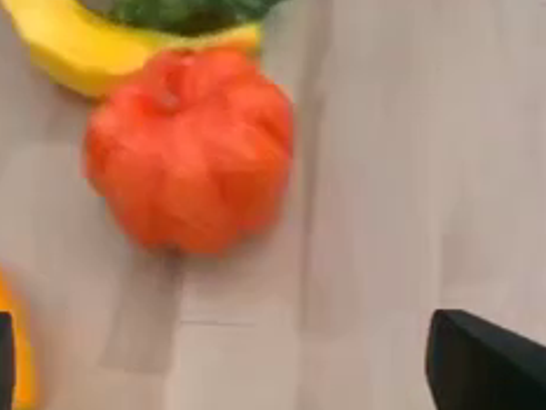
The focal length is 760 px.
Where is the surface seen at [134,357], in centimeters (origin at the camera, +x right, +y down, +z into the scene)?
(-5.2, 5.7, 28.0)

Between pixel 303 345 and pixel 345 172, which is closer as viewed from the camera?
pixel 303 345

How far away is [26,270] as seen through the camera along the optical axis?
303mm

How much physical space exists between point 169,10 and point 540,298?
181mm

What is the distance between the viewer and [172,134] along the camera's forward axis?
0.253 m

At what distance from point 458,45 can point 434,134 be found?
0.140 ft

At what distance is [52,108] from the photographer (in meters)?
0.340

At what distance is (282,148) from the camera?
0.264 metres

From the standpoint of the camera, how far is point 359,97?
31.8 cm

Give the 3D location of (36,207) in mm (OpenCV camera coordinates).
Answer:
(-103, 1, 317)

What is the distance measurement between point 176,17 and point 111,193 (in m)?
0.100

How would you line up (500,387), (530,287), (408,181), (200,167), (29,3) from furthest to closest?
(29,3)
(408,181)
(530,287)
(200,167)
(500,387)

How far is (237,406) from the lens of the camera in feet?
0.874

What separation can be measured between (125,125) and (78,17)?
0.086m

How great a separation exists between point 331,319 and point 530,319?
65 millimetres

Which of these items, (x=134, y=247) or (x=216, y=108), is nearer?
(x=216, y=108)

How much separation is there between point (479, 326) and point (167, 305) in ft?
0.646

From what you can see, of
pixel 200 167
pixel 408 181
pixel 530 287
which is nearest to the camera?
pixel 200 167

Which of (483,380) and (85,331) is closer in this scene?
(483,380)

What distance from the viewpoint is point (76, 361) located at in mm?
282

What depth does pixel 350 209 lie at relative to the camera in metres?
0.295

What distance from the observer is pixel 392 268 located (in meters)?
0.282

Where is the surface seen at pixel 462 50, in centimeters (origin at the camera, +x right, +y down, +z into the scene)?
(7.4, -6.2, 32.1)
